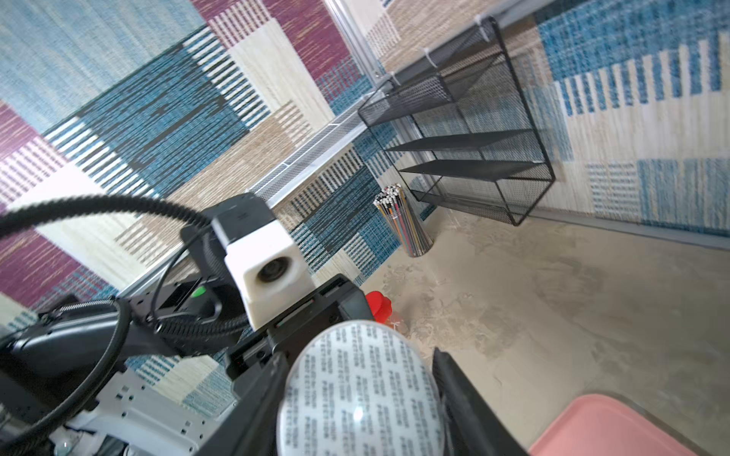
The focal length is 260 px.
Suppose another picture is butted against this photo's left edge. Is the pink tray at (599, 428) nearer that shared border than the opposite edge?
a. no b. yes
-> a
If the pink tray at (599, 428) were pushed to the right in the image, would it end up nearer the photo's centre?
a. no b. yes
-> a
